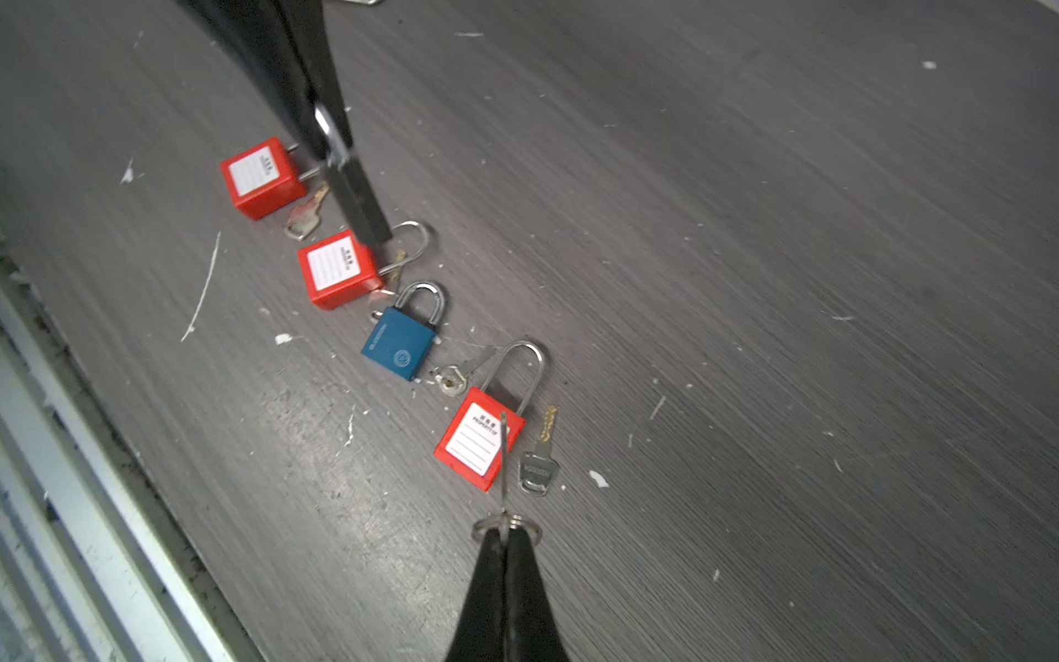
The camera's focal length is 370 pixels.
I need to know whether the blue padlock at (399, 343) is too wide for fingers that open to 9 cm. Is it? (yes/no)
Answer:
No.
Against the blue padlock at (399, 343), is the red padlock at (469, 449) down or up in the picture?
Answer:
down
